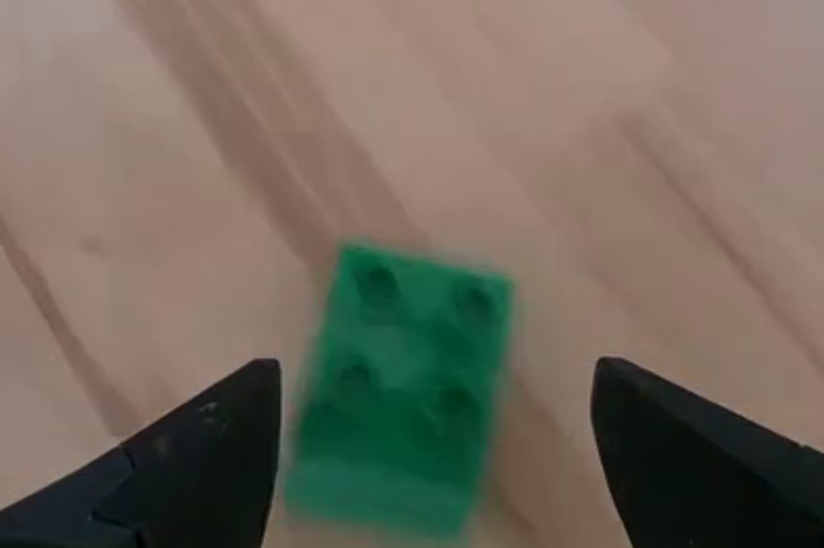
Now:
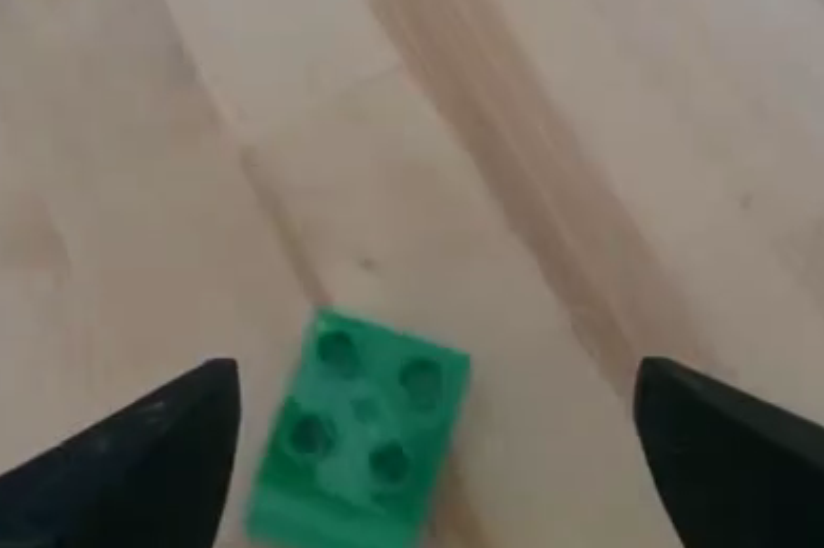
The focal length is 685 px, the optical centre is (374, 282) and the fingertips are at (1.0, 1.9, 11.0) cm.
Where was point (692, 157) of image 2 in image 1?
[430, 91]
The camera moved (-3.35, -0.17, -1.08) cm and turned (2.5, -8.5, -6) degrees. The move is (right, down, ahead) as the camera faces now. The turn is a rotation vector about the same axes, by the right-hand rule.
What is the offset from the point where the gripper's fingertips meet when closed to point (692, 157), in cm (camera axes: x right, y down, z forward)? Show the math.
Same point in image 1: (430, 91)
Lens distortion: small
Corrected for the turn = (430, 91) rotated by (-2.5, 8.5, 6) degrees = (552, 131)
Parallax in x = 552 − 692 = -140 px
Pixels from centre = 552 − 374 = 178 px
Depth = (focal length × move right − pixels from centre × move ahead) / parallax = (685 × (-3.35) − 178 × (-1.08)) / (-140) = (-2294.75 − (-192.24)) / (-140) = -2102.51 / (-140) = 15.0 cm
Right of the camera = (x − centre x) × depth / focal length = (692 − 374) × 15.0 / 685 = 7.0 cm
Down from the camera = (y − centre y) × depth / focal length = (157 − 282) × 15.0 / 685 = -2.7 cm
Offset = (right, down, depth) − fingertips = (7.0, -2.7, 15.0) − (1.0, 1.9, 11.0) = (6.0, -4.6, 4.0) cm
If I closed now, would that point be between the fingertips? no
